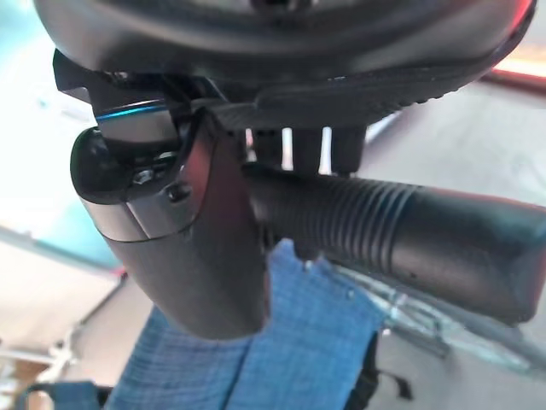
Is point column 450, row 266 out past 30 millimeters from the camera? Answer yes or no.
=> yes
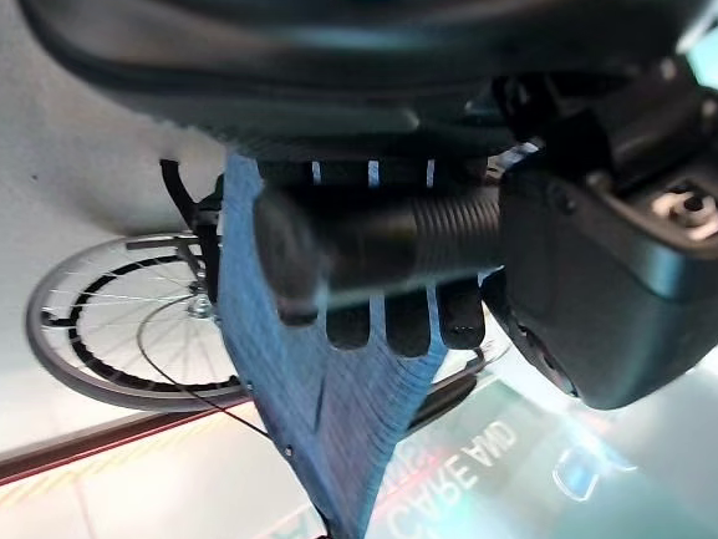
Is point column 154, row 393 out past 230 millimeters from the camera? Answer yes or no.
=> yes
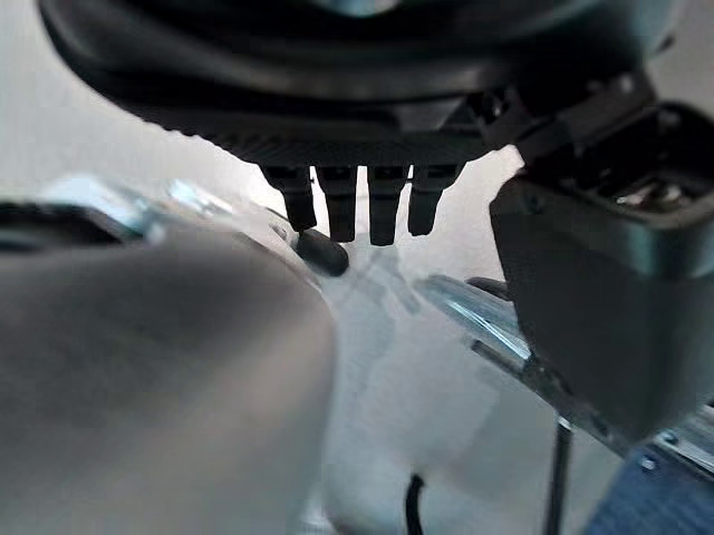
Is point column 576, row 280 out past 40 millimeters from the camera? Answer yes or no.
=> yes
